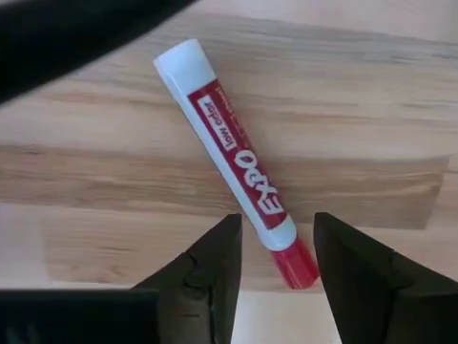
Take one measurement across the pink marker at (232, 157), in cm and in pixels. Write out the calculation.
Real span ≈ 11.7 cm
Edge pixels: (173, 48), (304, 288)
Span in pixels = √((304 - 173)² + (288 - 48)²) = 273 px
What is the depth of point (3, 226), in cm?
14.6
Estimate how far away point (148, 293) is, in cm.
3.5
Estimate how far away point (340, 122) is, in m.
0.135
